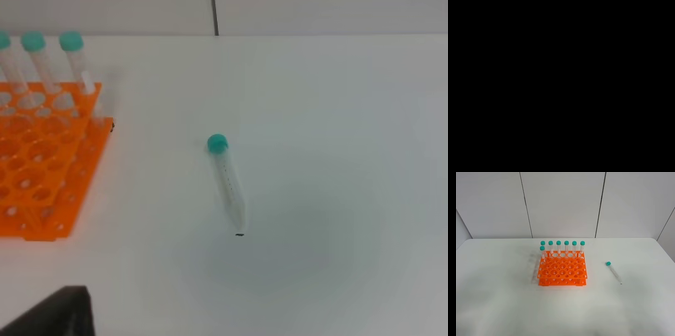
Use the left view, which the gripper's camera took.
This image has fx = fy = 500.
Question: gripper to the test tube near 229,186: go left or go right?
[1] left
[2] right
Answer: [1] left

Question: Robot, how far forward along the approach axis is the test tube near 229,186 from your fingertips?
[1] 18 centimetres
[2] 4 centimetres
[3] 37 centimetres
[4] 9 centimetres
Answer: [3] 37 centimetres

